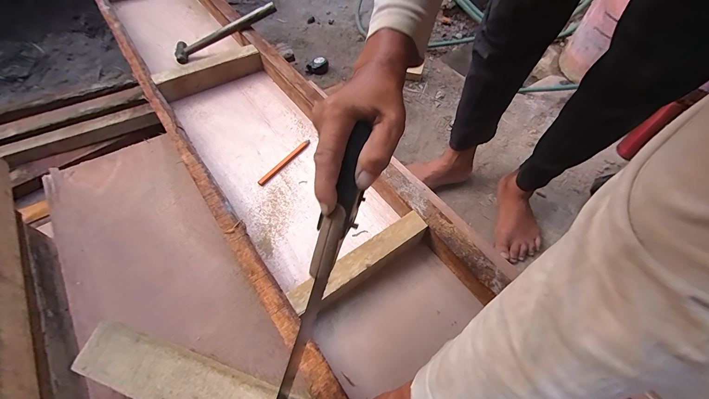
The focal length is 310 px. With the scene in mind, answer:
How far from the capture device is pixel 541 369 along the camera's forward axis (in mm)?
183

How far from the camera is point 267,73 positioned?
779 millimetres

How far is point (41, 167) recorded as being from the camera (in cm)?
81.2

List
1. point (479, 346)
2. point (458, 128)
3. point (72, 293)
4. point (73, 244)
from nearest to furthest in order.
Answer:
point (479, 346) < point (72, 293) < point (73, 244) < point (458, 128)

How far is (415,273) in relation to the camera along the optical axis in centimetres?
50.3

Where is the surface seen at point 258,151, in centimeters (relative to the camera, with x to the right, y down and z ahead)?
(-20.3, -10.0, 64.3)

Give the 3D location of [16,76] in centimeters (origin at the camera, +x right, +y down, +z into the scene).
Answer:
(-119.5, -43.5, 107.9)

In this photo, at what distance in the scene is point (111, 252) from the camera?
0.509 m

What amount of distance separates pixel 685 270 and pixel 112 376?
48.3 centimetres

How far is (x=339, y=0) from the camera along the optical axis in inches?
55.47

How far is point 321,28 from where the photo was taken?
130.3 cm

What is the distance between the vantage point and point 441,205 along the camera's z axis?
60.2 cm

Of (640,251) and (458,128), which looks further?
(458,128)

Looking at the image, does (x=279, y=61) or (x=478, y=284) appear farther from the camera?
(x=279, y=61)

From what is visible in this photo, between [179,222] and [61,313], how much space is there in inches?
9.80

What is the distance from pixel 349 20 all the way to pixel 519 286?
4.593 feet

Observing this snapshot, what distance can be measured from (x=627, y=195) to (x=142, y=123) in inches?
41.89

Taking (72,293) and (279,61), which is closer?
(72,293)

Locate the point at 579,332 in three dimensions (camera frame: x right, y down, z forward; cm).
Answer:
(12.1, 7.2, 16.4)

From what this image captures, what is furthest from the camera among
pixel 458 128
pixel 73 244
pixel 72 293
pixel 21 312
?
pixel 458 128

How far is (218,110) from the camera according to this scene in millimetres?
714

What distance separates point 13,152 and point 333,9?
123.0cm

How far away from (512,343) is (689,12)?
1.642 ft
